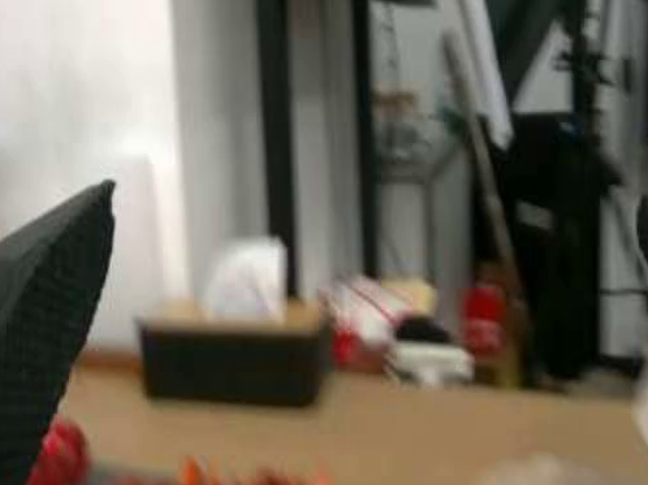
What's the depth of point 435,91 in this frame?
A. 276.2 cm
B. 594.2 cm
C. 128.4 cm
A.
What's the depth of point 89,26 in this frame?
A. 56.9 cm
B. 87.1 cm
B.
What's the depth of point 184,302 in this frame?
A. 88.3 cm
B. 187.3 cm
A.
What's the depth of point 204,196 in this frame?
A. 49.4 cm
B. 92.5 cm
B.
What's the depth of point 190,95 in this frame?
A. 88.8 cm
B. 30.1 cm
C. 51.7 cm
D. 17.6 cm
A.
What's the depth of point 577,366 in this frame?
A. 72.5 cm
B. 233.9 cm
C. 40.4 cm
D. 130.2 cm
B.
What distance separates point 414,238 from the camera?
A. 197.1 cm
B. 117.2 cm
C. 41.4 cm
D. 69.7 cm
A.
